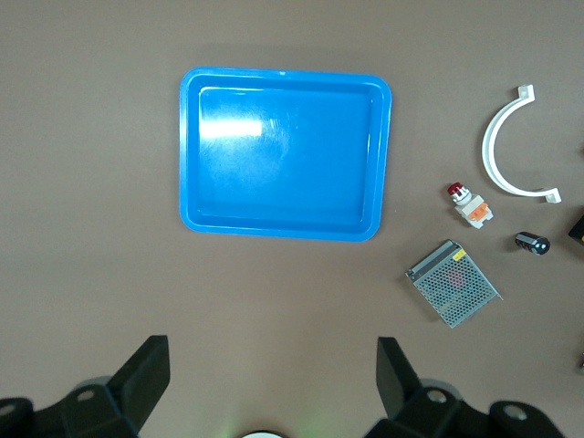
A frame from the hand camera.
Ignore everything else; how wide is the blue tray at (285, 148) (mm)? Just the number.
334

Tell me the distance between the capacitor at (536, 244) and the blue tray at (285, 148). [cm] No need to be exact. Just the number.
44

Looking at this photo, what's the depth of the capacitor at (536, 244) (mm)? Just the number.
566

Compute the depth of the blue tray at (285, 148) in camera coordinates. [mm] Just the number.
596

